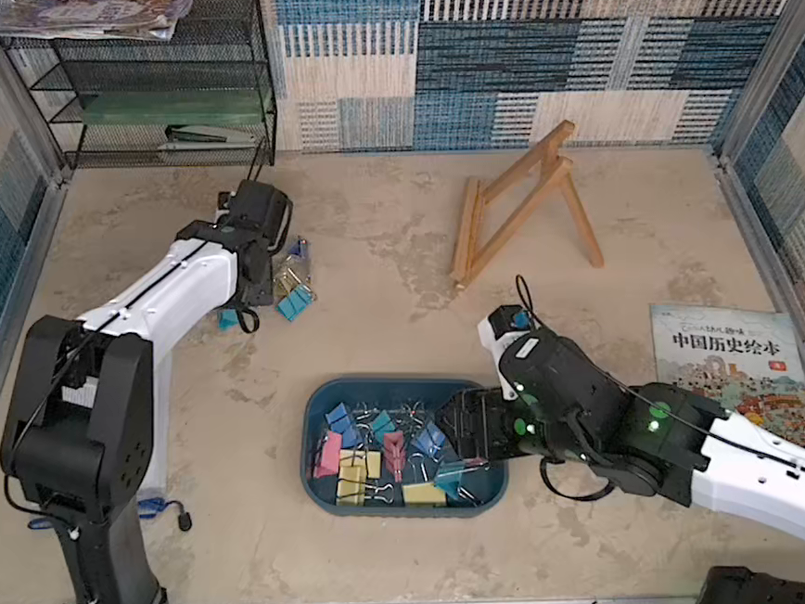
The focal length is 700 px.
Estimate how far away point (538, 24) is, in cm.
107.9
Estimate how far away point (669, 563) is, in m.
0.818
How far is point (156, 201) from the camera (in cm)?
117.6
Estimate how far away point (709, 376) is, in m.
0.956
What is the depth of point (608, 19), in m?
1.071
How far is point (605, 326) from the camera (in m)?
1.021
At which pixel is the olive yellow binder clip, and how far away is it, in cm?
(417, 494), 84.9 cm
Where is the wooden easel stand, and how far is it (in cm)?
(488, 217), 109.4 cm
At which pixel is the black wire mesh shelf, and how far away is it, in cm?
(129, 67), 112.3 cm
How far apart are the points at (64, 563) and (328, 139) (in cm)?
80.9
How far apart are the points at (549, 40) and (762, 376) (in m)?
0.571
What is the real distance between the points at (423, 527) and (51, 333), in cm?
52.4
